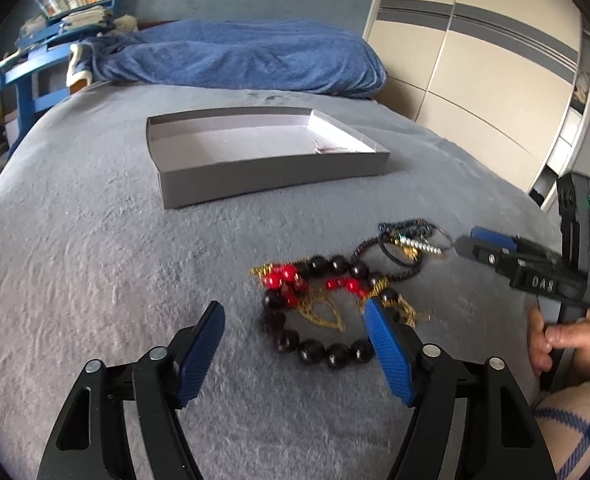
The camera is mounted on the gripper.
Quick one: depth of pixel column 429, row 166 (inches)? Roughly 17.1 in.
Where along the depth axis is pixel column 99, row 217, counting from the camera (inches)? 6.5 in.
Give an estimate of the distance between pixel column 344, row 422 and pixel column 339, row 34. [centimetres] Roughly 136.7 cm in a straight line.
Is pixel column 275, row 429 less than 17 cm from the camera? Yes
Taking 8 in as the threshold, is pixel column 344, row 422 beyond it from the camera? No
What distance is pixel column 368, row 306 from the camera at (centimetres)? Approximately 11.6 cm.
